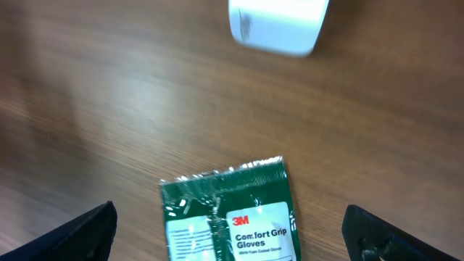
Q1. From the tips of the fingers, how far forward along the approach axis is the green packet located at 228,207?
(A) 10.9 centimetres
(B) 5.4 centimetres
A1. (A) 10.9 centimetres

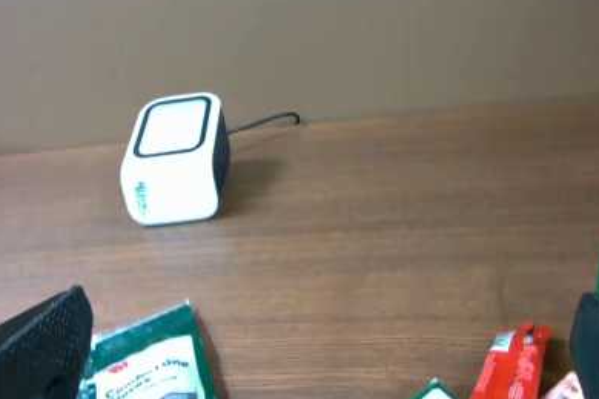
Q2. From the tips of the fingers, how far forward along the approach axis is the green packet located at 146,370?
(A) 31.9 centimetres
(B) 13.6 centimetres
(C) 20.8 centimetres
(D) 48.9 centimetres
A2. (B) 13.6 centimetres

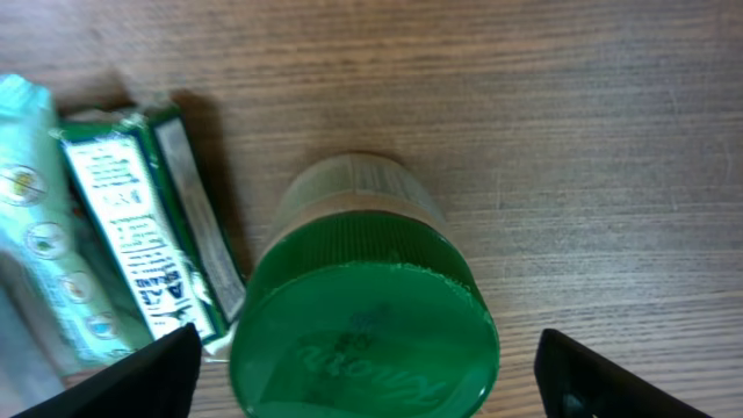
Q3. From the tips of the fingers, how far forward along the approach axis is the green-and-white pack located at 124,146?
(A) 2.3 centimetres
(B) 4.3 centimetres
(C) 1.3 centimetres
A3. (B) 4.3 centimetres

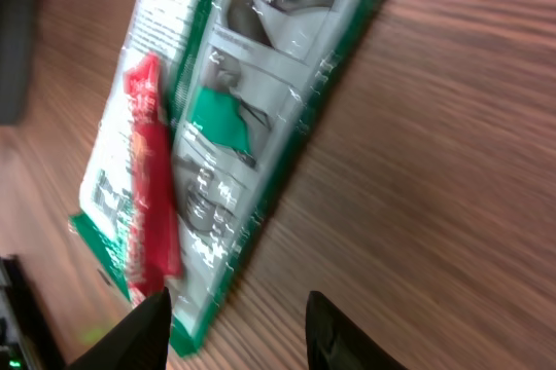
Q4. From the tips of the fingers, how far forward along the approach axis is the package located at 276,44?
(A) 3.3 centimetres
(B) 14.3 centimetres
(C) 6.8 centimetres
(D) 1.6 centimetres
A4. (C) 6.8 centimetres

